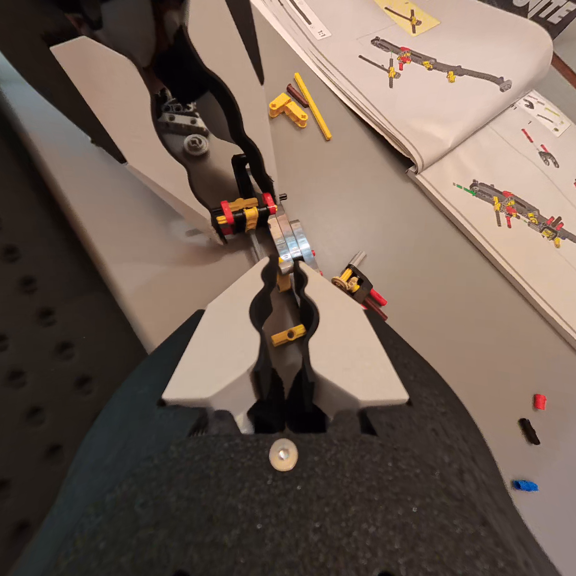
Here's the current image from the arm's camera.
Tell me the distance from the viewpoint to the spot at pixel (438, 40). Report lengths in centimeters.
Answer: 24.2 centimeters
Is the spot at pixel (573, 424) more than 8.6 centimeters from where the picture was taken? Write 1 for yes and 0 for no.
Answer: 1
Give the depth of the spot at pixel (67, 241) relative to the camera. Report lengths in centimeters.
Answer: 15.1 centimeters
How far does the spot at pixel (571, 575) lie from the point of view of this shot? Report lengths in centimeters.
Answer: 15.3 centimeters
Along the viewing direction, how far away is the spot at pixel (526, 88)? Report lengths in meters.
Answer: 0.233 meters
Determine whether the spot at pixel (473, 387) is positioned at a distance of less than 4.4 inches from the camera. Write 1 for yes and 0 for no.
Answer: 0
